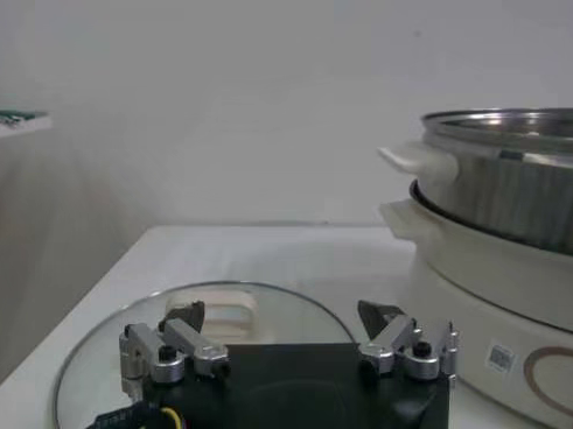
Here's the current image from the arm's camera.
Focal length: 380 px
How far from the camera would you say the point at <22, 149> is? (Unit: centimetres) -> 67.0 cm
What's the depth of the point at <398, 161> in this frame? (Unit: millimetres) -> 325 mm
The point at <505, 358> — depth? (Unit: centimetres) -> 30.1 cm
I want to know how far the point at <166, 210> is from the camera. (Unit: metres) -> 0.708 m
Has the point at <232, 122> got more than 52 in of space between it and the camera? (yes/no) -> no
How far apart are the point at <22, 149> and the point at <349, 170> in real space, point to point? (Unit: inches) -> 23.4 in
